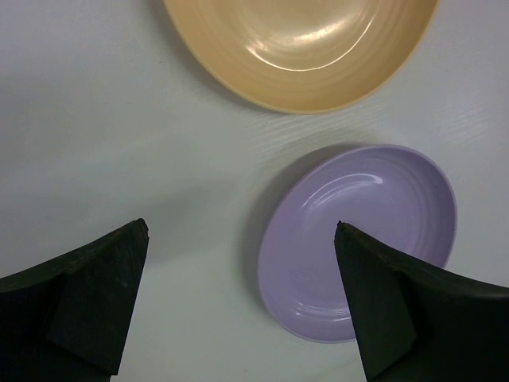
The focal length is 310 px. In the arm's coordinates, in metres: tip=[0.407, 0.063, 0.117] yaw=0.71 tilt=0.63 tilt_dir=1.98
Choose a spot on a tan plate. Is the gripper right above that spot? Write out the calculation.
Tan plate: pixel (294, 56)
Spot straight below the gripper: (220, 180)
Error right in the image ≈ 0.055 m
Error up in the image ≈ 0.092 m
Image right, in the arm's axes = (cos(yaw), sin(yaw)) = (cos(0.71), sin(0.71)) = (0.758, 0.652)
Image up, in the arm's axes = (-sin(yaw), cos(yaw)) = (-0.652, 0.758)
Move = error right · image right + error up · image up = 0.055 · (0.758, 0.652) + 0.092 · (-0.652, 0.758) = (-0.018, 0.106) m
Target = tip + move = (0.407, 0.063) + (-0.018, 0.106) = (0.389, 0.169) m
Length of the move = √((-0.018)² + 0.106²) = 0.108 m
Lined up (within 0.02 m)? 0.108 ≥ 0.02, so no
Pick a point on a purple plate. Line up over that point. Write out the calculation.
Purple plate: pixel (387, 190)
Spot straight below the gripper: (220, 180)
Error right in the image ≈ 0.153 m
Error up in the image ≈ -0.018 m
Image right, in the arm's axes = (cos(yaw), sin(yaw)) = (cos(0.71), sin(0.71)) = (0.758, 0.652)
Image up, in the arm's axes = (-sin(yaw), cos(yaw)) = (-0.652, 0.758)
Move = error right · image right + error up · image up = 0.153 · (0.758, 0.652) + (-0.018) · (-0.652, 0.758) = (0.128, 0.086) m
Target = tip + move = (0.407, 0.063) + (0.128, 0.086) = (0.535, 0.149) m
Length of the move = √(0.128² + 0.086²) = 0.154 m
Lined up before the move (within 0.02 m)? 0.154 ≥ 0.02, so no
